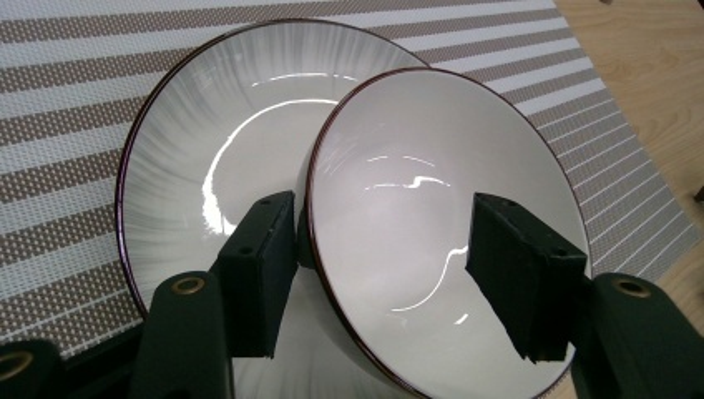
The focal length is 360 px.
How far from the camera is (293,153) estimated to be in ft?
0.583

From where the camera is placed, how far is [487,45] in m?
0.276

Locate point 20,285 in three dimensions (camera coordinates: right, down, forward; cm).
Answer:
(-11.6, 3.0, 12.5)

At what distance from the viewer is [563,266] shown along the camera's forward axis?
0.070 meters

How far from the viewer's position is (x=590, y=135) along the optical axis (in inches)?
11.52

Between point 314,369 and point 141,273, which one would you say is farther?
point 314,369

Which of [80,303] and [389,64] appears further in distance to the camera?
[389,64]

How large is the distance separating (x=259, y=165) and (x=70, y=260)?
81mm

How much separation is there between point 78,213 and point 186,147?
47 mm

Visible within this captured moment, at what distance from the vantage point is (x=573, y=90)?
304 mm

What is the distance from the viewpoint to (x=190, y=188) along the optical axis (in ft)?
0.491

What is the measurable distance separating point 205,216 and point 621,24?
0.467 meters

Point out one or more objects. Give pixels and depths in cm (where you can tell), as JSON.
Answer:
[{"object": "plate", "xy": [206, 167], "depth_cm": 15.6}, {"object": "bowl", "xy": [440, 216]}, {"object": "striped mat", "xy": [75, 107], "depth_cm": 15.0}]

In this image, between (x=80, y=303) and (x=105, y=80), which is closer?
(x=80, y=303)

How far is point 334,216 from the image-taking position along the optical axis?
16.6 cm

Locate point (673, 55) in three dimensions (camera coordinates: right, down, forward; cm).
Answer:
(36.8, -16.5, 41.1)

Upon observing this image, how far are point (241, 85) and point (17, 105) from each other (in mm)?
87

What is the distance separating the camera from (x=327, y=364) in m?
0.150
